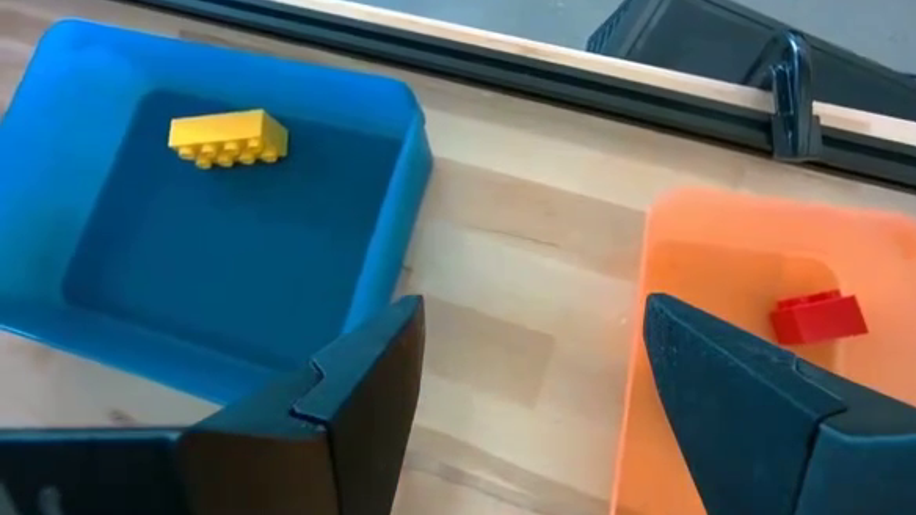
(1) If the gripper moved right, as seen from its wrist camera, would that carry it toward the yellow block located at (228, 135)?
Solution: no
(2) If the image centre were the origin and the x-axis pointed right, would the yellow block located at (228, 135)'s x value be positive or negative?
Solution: negative
